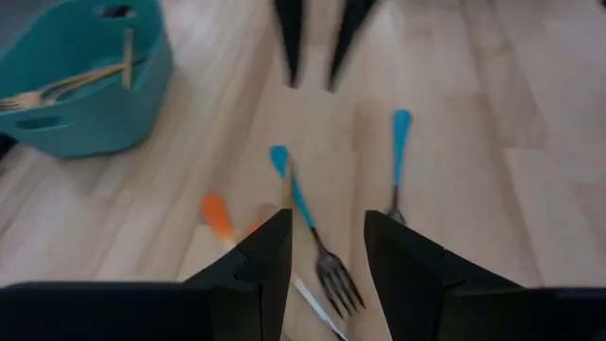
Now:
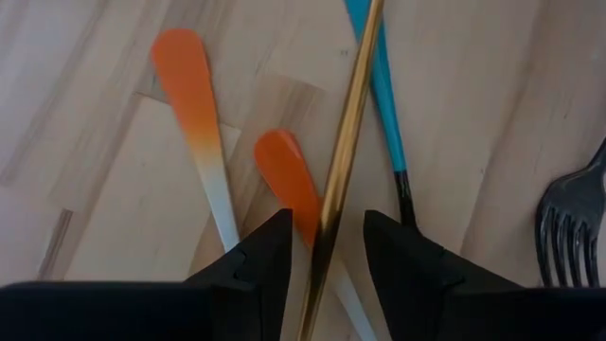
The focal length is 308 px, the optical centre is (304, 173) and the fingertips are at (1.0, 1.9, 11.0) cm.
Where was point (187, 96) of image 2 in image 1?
[216, 219]
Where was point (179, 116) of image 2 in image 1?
[212, 227]
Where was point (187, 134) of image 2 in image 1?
[216, 233]
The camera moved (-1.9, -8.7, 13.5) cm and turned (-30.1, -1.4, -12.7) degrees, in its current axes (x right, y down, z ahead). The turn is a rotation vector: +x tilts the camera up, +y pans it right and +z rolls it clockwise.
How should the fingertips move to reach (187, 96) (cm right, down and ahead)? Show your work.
In image 1: (216, 219)
Lens distortion: small
With the camera's turn undone = (216, 219) rotated by (30.1, 1.4, 12.7) degrees = (228, 30)
Shift in y = 30 - 96 = -66 px
Pixels from centre = 30 - 173 = -143 px
Depth = (focal length · move down - pixels from centre · move ahead) / shift = (308 · (-8.7) - (-143) · 13.5) / (-66) = (-2679.6 - (-1930.5)) / (-66) = -749.1 / (-66) = 11.3 cm
Right of the camera = (x - centre x) · depth / focal length = (187 - 304) · 11.3 / 308 = -4.3 cm
Down from the camera = (y - centre y) · depth / focal length = (96 - 173) · 11.3 / 308 = -2.8 cm
Offset = (right, down, depth) - fingertips = (-4.3, -2.8, 11.3) - (1.0, 1.9, 11.0) = (-5.3, -4.7, 0.3) cm
Would closing now pinch that exact spot? no
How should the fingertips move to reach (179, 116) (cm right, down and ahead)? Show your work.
In image 1: (212, 227)
Lens distortion: small
With the camera's turn undone = (212, 227) rotated by (30.1, 1.4, 12.7) degrees = (223, 39)
Shift in y = 39 - 116 = -77 px
Pixels from centre = 39 - 173 = -134 px
Depth = (focal length · move down - pixels from centre · move ahead) / shift = (308 · (-8.7) - (-134) · 13.5) / (-77) = (-2679.6 - (-1809)) / (-77) = -870.6 / (-77) = 11.3 cm
Right of the camera = (x - centre x) · depth / focal length = (179 - 304) · 11.3 / 308 = -4.6 cm
Down from the camera = (y - centre y) · depth / focal length = (116 - 173) · 11.3 / 308 = -2.1 cm
Offset = (right, down, depth) - fingertips = (-4.6, -2.1, 11.3) - (1.0, 1.9, 11.0) = (-5.6, -4.0, 0.3) cm
Would closing now pinch that exact spot? no
